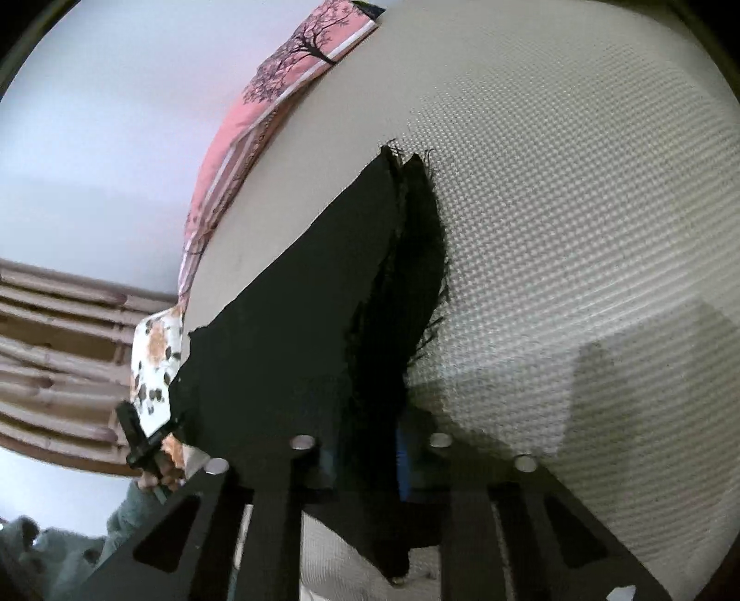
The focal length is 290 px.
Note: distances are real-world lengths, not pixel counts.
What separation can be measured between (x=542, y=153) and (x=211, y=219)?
668 mm

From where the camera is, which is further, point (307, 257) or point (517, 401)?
point (307, 257)

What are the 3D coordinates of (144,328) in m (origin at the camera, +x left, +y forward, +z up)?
(0.951, 0.938, -0.049)

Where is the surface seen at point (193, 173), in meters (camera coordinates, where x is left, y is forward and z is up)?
(0.501, 0.626, 0.406)

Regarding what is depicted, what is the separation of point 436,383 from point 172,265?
127.4 cm

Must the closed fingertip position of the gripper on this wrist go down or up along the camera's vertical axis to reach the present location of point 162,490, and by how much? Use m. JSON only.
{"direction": "down", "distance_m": 0.267}

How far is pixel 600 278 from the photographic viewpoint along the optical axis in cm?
7.7

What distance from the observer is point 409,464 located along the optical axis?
7.2cm

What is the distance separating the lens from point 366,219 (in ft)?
0.546

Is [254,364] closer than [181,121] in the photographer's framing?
Yes

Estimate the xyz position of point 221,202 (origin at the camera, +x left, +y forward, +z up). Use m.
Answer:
(0.320, 0.527, 0.246)

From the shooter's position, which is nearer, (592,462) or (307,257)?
(592,462)

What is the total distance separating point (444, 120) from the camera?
0.469ft

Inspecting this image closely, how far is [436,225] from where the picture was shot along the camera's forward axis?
0.137 m

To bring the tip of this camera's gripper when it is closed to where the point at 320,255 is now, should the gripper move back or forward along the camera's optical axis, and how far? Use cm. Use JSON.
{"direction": "forward", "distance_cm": 6.8}

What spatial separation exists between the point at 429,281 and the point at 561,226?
6.8cm

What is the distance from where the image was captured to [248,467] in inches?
2.70

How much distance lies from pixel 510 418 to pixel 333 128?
0.959 ft

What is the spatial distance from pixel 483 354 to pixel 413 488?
0.064 metres

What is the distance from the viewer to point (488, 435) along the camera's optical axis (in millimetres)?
102

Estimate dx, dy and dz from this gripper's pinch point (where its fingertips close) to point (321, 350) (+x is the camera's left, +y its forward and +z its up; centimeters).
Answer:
(3.1, 4.8, 1.5)

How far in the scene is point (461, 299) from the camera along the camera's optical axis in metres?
0.122

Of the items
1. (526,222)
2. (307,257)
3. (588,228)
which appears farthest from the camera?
(307,257)

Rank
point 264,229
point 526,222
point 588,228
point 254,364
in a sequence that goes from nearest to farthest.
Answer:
point 588,228 → point 526,222 → point 254,364 → point 264,229

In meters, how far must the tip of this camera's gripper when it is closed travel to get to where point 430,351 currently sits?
0.034

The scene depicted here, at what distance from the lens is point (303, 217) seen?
252 millimetres

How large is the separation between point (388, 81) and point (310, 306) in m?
0.215
